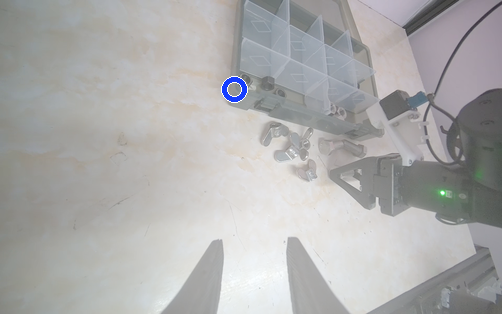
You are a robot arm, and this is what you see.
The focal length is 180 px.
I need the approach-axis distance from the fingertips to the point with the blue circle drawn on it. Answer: 16.5 centimeters more.
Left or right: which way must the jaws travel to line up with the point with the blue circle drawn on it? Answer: The answer is left.
